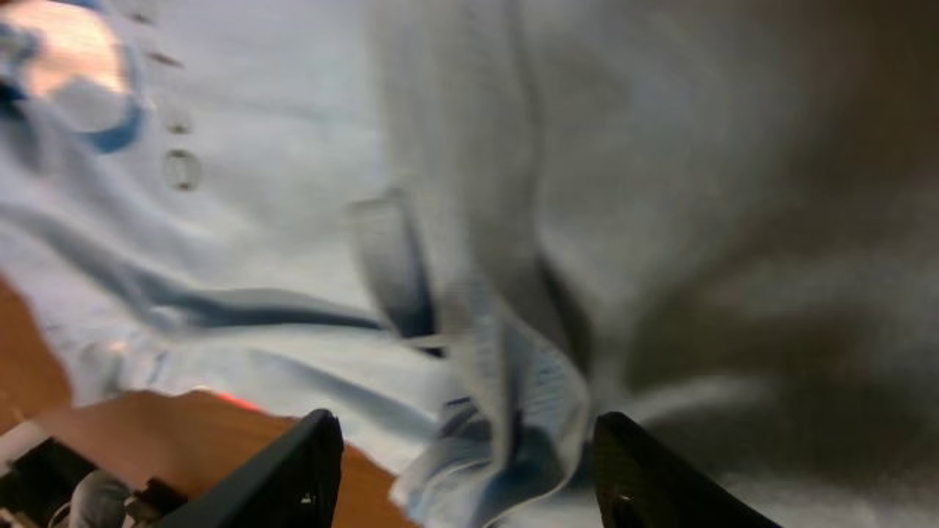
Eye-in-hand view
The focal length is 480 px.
Operator: Quick one: lateral offset from the jaws to the grey garment at (672, 153)?
Robot: Right 4.2cm.
Operator: Approach-axis distance from fingertips to the grey garment at (672, 153), please.
Robot: About 2.5cm.
Operator: In the end effector frame, what up/down move lines me up with the grey garment at (672, 153)?
Robot: Up 5.1cm.
